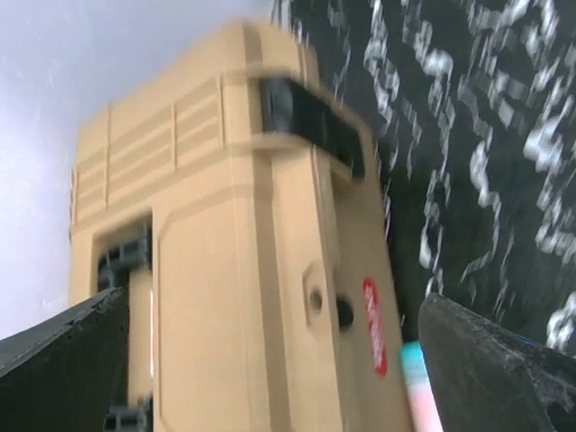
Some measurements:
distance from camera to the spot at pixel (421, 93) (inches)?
Close to 19.3 inches.

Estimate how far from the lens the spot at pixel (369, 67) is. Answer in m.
Maybe 0.538 meters.

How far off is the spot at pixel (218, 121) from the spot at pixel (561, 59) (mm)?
Looks like 298 millimeters.

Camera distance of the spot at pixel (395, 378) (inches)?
Roughly 15.2 inches.

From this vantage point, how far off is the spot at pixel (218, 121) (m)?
Estimated at 0.324 meters.

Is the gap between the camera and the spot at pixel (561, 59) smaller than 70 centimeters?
yes

